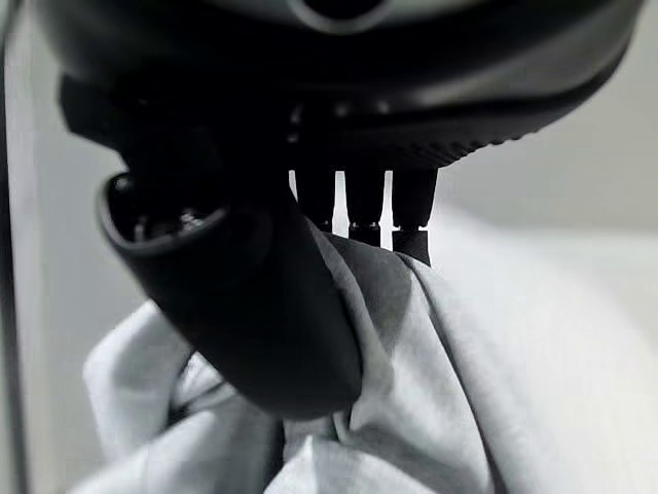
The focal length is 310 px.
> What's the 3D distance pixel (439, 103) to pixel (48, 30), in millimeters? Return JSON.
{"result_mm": 71}
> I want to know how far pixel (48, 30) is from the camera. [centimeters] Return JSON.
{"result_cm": 5}
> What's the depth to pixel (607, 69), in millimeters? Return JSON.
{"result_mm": 69}
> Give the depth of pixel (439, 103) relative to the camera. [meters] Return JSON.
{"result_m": 0.06}
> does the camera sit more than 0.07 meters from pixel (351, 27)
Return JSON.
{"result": false}
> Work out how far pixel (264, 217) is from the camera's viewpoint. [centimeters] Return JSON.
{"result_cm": 6}
